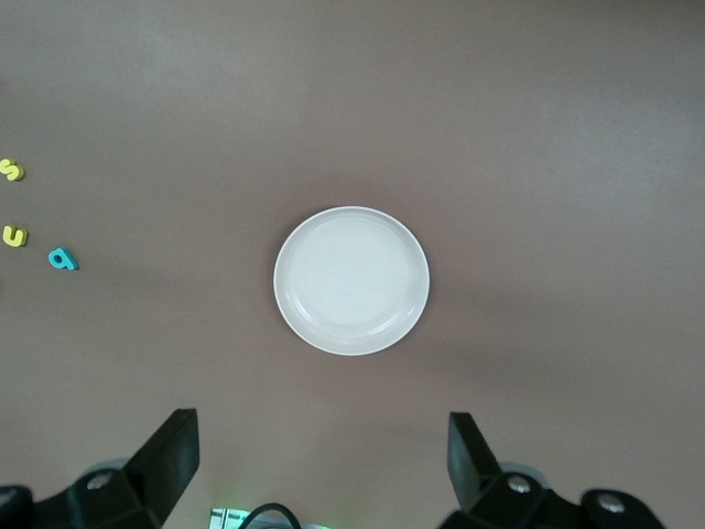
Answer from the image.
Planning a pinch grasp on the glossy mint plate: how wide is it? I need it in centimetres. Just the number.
20.0
